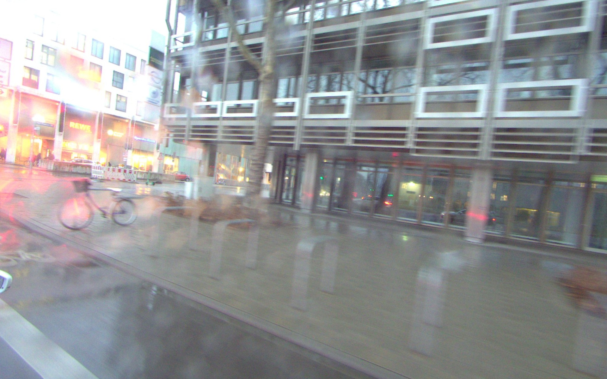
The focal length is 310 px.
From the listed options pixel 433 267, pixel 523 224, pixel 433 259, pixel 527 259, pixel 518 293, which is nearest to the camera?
pixel 518 293

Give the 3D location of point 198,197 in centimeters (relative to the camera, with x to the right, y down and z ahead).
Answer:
(-420, 0, 1232)

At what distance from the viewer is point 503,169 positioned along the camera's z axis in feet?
45.7

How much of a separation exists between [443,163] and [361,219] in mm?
4725

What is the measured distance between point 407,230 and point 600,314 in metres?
8.42

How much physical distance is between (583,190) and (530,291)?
1013 centimetres

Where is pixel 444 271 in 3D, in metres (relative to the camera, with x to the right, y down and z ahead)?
(3.10, 1.57, 6.90)

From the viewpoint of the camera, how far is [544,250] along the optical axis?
1164cm

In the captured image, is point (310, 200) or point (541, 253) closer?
point (541, 253)

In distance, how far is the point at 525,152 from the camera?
9.98 meters

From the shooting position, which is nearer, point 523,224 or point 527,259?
point 527,259

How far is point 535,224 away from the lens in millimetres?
16122

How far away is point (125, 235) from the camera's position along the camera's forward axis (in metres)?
7.00

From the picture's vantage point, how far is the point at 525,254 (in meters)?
10.6

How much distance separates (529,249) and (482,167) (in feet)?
11.0

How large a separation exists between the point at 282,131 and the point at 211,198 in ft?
14.6

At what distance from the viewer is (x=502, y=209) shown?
1805cm

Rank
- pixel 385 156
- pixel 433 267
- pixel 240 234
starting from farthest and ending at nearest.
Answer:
pixel 385 156, pixel 240 234, pixel 433 267

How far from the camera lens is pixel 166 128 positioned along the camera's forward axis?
21.4 meters

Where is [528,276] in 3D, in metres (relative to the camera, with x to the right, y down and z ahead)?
(5.20, 1.76, 7.24)

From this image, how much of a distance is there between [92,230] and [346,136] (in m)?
9.48

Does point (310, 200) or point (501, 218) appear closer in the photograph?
point (310, 200)

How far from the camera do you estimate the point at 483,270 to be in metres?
7.46
